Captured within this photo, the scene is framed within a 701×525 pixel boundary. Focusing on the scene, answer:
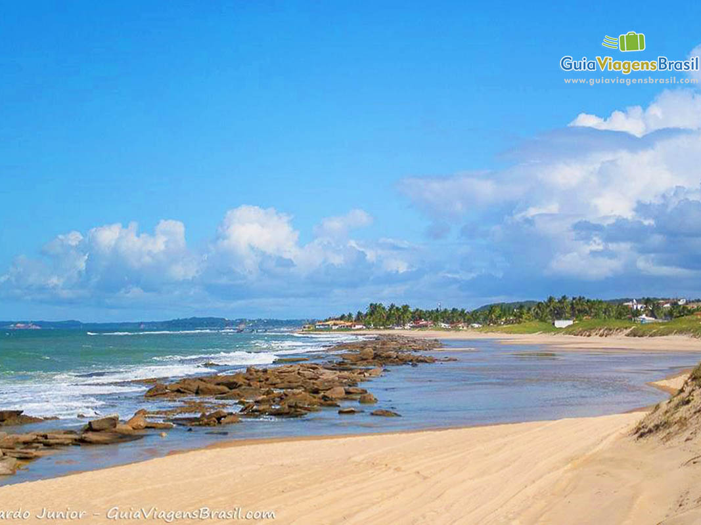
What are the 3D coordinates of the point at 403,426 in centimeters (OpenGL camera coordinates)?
(159, -490, -2052)

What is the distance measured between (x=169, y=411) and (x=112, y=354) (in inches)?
1993

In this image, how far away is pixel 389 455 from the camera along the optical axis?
13.6 metres

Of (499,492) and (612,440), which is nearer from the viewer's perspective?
(499,492)

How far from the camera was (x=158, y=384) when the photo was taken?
3395 cm

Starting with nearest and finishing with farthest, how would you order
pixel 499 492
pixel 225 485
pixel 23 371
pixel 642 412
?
1. pixel 499 492
2. pixel 225 485
3. pixel 642 412
4. pixel 23 371

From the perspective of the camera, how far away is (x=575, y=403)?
25.1 metres

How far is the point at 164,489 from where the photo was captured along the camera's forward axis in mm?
11608

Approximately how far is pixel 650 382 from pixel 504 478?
25.4 metres

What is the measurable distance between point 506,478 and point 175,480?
596cm

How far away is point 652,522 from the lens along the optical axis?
7529mm

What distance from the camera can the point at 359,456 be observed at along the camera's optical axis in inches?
540

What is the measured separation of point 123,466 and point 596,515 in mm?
10418

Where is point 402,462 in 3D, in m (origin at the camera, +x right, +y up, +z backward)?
(0.95, -3.67, -12.61)

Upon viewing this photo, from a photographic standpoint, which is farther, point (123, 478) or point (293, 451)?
point (293, 451)

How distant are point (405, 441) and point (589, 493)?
6.97 metres

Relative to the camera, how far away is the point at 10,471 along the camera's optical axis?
14664 millimetres

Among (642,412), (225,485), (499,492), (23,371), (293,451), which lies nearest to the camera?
(499,492)

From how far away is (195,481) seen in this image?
1223 cm

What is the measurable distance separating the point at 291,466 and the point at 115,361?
50.4 meters

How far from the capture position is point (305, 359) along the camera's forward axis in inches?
2454

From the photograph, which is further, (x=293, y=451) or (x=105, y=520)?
(x=293, y=451)

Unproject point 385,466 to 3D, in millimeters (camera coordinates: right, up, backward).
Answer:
(631, -3643, -12221)
